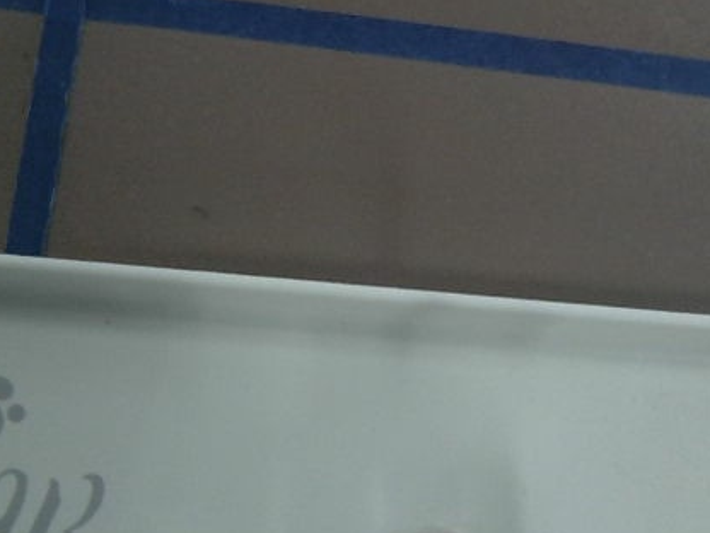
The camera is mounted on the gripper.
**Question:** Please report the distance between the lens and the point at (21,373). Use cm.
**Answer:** 19.0cm.

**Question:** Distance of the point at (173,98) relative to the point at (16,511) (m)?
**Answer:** 0.105m.

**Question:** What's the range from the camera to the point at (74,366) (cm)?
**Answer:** 19.0cm.

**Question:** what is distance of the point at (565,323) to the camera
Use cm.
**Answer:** 18.5cm.

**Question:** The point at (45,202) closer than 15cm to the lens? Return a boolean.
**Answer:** False

